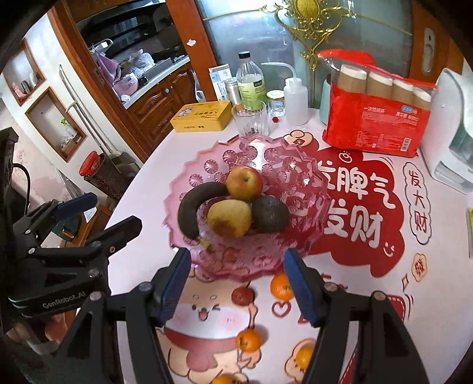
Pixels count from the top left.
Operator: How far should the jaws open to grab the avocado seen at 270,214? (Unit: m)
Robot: 0.058
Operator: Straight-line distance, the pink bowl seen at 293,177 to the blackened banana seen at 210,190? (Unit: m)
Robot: 0.153
